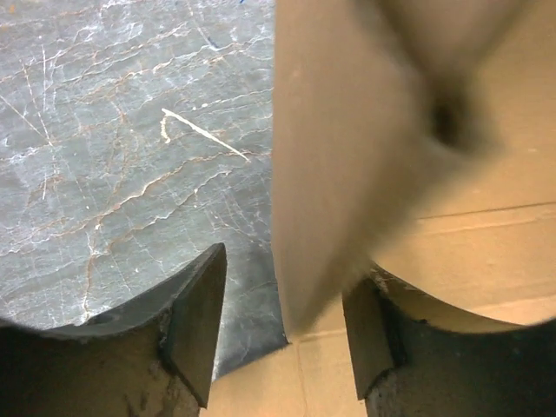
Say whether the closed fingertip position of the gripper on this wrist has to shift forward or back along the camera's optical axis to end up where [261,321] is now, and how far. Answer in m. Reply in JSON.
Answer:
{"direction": "forward", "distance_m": 0.047}

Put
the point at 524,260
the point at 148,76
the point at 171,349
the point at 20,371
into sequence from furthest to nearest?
the point at 148,76 > the point at 524,260 > the point at 171,349 > the point at 20,371

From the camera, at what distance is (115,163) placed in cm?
21.5

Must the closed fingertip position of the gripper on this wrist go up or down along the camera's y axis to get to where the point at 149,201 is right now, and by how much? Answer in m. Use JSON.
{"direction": "up", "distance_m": 0.023}

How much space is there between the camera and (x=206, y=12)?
0.804 feet

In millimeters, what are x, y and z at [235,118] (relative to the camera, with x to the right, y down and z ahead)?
(-32, -60, 226)

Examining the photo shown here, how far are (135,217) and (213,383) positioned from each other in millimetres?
107

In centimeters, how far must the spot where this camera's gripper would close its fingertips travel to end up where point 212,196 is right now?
8.0

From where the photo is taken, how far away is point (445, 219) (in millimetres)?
214

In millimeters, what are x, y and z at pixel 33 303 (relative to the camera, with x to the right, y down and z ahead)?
(-144, 55, 193)

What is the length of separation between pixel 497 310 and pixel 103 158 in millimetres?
260

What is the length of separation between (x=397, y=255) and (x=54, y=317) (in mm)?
204

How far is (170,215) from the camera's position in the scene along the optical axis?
20.9 cm

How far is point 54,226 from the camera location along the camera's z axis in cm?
20.4

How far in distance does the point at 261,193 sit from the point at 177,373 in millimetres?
142

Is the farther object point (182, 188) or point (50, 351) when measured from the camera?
point (182, 188)

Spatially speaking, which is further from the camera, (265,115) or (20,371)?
(265,115)

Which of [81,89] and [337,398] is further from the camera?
[81,89]

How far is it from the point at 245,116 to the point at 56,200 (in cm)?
12.9

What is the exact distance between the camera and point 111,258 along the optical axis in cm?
20.1

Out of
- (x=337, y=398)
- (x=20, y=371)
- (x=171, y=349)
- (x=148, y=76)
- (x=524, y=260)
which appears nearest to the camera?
(x=20, y=371)

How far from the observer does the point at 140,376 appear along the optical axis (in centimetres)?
6.3

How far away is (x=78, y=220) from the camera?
0.205m

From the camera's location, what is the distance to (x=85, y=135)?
21.8 centimetres

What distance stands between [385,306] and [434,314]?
12mm

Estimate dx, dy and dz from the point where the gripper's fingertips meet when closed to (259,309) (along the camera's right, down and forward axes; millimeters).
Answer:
(-12, 40, 49)

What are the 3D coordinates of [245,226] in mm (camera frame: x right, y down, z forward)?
(-23, 11, 209)
